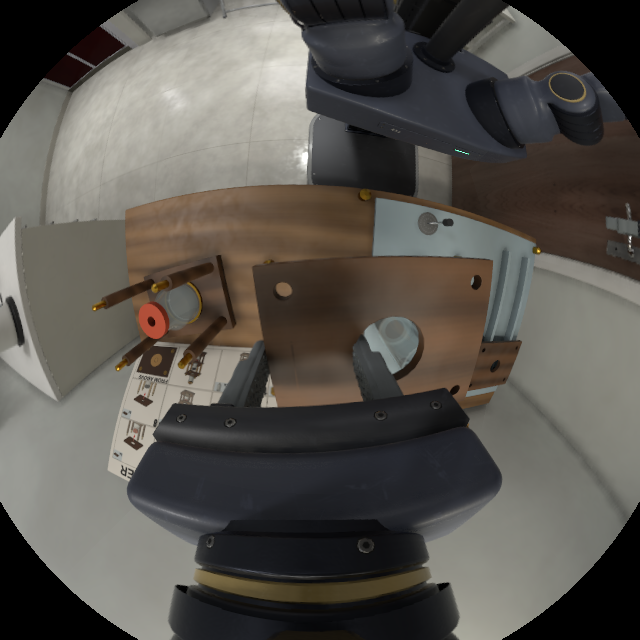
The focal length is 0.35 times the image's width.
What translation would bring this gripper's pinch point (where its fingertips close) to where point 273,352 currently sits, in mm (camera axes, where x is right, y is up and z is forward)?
(-24, 0, -18)

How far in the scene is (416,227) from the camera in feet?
1.100

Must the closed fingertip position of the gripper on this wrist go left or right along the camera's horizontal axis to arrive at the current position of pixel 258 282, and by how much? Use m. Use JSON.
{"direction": "left", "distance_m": 0.029}

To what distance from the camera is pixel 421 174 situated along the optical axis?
0.951 metres

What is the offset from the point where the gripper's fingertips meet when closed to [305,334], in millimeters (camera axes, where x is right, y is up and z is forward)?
(-2, 12, -22)

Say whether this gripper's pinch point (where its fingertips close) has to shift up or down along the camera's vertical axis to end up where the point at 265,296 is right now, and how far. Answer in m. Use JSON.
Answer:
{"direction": "up", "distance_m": 0.036}

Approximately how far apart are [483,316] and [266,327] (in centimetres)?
16.2

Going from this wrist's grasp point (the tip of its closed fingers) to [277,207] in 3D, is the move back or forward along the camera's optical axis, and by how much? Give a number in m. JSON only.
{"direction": "forward", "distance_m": 0.163}

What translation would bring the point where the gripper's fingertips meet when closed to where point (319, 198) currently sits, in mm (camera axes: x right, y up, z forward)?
(7, 218, 160)

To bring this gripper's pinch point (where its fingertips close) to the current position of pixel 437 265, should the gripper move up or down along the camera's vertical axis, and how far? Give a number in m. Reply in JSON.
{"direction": "up", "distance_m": 0.057}

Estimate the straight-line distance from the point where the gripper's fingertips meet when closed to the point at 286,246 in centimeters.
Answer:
24.0

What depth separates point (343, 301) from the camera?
13.4cm

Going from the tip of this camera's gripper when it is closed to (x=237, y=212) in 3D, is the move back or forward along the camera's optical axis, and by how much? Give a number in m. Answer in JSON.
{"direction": "forward", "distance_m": 0.161}

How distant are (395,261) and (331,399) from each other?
108 mm

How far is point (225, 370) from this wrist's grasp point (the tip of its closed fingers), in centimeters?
27.6

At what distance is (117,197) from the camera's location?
0.866 metres

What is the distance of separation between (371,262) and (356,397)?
3.91 inches

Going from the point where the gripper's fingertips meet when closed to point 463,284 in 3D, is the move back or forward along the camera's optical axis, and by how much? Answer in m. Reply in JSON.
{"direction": "back", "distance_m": 0.031}

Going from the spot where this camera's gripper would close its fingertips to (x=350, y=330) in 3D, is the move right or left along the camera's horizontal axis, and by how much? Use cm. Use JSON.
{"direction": "right", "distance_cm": 2.7}

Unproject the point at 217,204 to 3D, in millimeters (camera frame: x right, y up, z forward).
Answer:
(-175, 197, 315)
